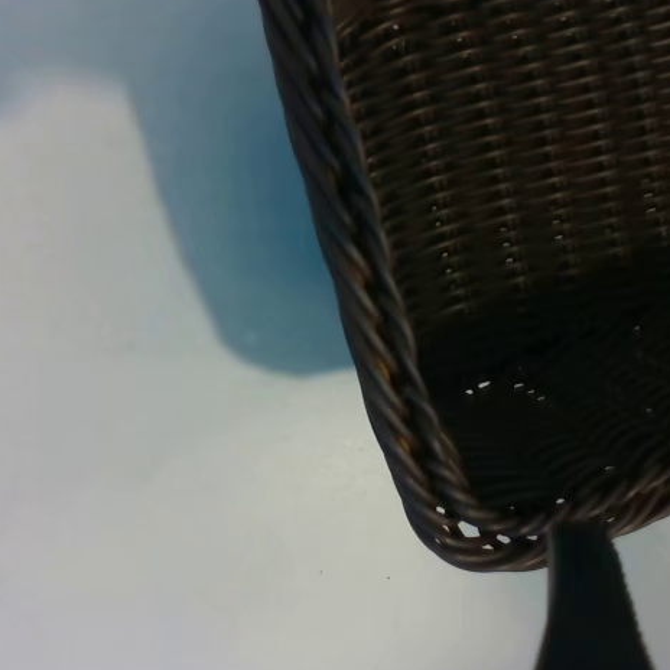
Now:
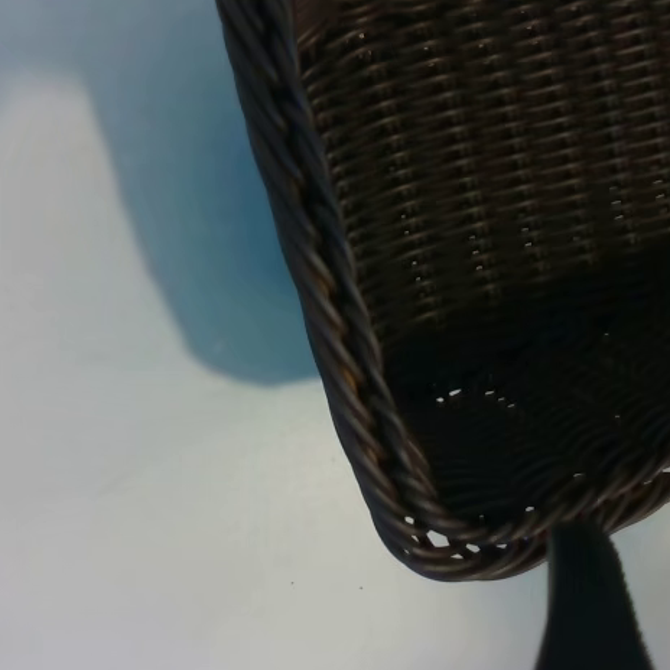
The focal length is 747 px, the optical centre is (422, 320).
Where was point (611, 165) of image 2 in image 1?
[644, 157]
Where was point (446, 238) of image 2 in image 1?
[477, 230]
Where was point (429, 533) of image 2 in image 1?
[460, 523]
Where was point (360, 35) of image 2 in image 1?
[394, 26]
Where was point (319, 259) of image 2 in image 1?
[356, 248]
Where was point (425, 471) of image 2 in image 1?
[456, 462]
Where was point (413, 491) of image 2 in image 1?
[445, 481]
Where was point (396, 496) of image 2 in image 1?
[428, 485]
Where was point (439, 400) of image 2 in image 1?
[468, 392]
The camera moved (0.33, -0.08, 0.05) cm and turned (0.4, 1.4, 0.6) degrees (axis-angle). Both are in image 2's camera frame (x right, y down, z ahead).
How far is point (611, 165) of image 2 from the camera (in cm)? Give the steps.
Same point in image 1: (644, 157)
Lens distortion: small
With the camera's turn undone = (644, 157) rotated by (-0.4, -1.4, -0.6) degrees = (622, 161)
Disparity in x = 622 - 611 = 11 px
Pixels from centre = 622 - 422 = 200 px
Depth = (focal length * move right - pixels from centre * move ahead) / disparity = (747 * 0.33 - 200 * 0.05) / 11 = (246.51 - 10) / 11 = 236.51 / 11 = 21.5 cm
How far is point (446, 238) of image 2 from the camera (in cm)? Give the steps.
Same point in image 1: (477, 230)
Lens distortion: small
With the camera's turn undone = (477, 230) rotated by (-0.4, -1.4, -0.6) degrees = (458, 235)
Disparity in x = 458 - 446 = 12 px
Pixels from centre = 458 - 422 = 36 px
Depth = (focal length * move right - pixels from centre * move ahead) / disparity = (747 * 0.33 - 36 * 0.05) / 12 = (246.51 - 1.8) / 12 = 244.71 / 12 = 20.4 cm
